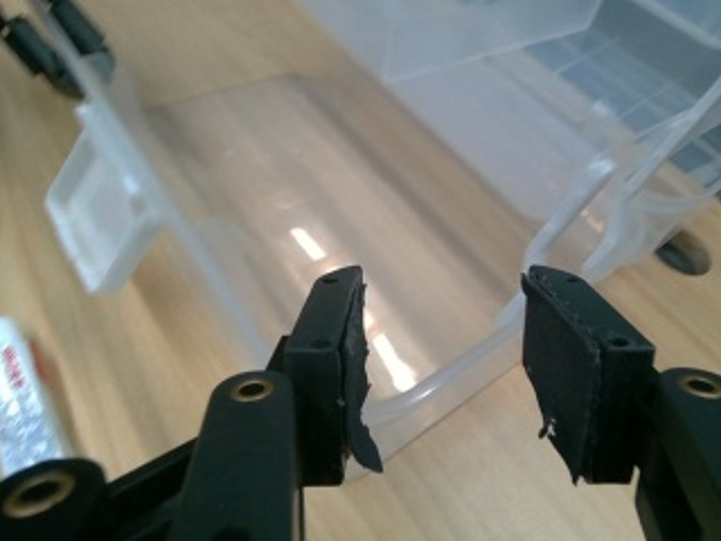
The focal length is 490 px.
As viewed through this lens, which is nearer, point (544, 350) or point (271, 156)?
point (544, 350)

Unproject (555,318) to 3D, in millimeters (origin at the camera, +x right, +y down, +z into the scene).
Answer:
(34, 8, 82)

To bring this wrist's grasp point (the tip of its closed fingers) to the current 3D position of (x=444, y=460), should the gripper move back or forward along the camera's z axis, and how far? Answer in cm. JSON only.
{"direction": "forward", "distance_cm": 13.2}

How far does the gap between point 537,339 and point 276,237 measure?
246 mm

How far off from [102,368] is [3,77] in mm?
266

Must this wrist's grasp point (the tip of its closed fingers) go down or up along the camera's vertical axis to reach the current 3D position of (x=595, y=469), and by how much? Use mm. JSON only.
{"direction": "down", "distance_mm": 24}

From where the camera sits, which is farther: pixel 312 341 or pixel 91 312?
pixel 91 312

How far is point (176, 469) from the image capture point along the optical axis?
65 mm

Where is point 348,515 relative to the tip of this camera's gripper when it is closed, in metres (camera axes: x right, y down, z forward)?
(-0.024, 0.106, 0.116)

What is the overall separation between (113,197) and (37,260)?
111 millimetres

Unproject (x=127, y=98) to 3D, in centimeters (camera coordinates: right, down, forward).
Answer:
(-17.5, -13.0, 38.5)

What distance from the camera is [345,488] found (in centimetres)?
23.4

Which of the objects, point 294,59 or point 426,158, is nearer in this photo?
point 426,158

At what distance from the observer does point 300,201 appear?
33.7 cm

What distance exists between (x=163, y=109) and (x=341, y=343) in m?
0.360

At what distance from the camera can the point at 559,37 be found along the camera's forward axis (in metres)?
0.482

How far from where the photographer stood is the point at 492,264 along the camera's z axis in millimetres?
319

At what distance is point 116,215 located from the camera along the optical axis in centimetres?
21.7

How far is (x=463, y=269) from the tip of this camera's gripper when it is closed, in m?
0.210

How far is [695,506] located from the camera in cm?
5.2

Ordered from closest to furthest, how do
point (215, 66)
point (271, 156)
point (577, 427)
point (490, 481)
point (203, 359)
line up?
1. point (577, 427)
2. point (490, 481)
3. point (203, 359)
4. point (271, 156)
5. point (215, 66)

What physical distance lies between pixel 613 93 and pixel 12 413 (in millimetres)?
495

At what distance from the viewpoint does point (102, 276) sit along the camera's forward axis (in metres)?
0.220

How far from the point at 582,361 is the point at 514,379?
0.700ft

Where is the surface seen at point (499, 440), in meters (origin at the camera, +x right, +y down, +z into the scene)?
(0.073, 0.090, 0.252)

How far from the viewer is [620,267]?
1.084 ft

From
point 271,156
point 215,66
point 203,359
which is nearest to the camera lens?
point 203,359
